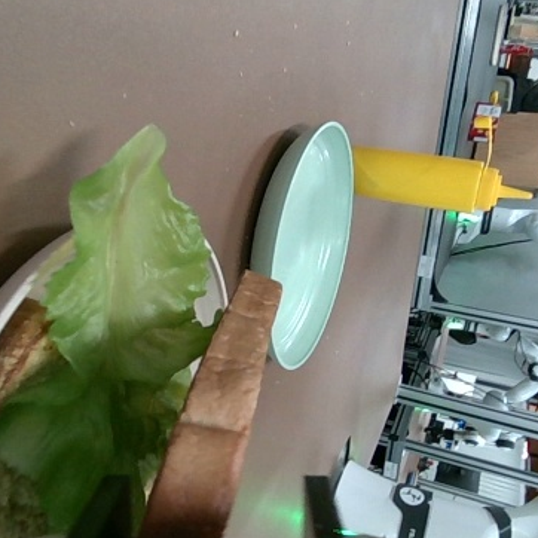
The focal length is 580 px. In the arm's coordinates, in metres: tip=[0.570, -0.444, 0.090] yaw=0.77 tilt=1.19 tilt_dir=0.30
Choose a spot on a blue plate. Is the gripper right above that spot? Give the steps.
Blue plate: at (302, 229)
Going straight down, the gripper lands at: (29, 437)
Gap right in the image: about 0.331 m
Gap up in the image: about -0.067 m, after correcting for the viewing angle (in raw pixels, the point is above the landing spot)
Image right, in the arm's axes = (cos(yaw), sin(yaw)) = (cos(0.77), sin(0.77)) = (0.718, 0.696)
Image up, in the arm's axes = (-sin(yaw), cos(yaw)) = (-0.696, 0.718)
Move = gap right * image right + gap up * image up = 0.331 * (0.718, 0.696) + (-0.067) * (-0.696, 0.718) = (0.284, 0.182) m
Target = tip + move = (0.570, -0.444) + (0.284, 0.182) = (0.854, -0.262) m
Length of the move = sqrt(0.284^2 + 0.182^2) = 0.337 m
Lined up (within 0.02 m)? 0.337 >= 0.02, so no
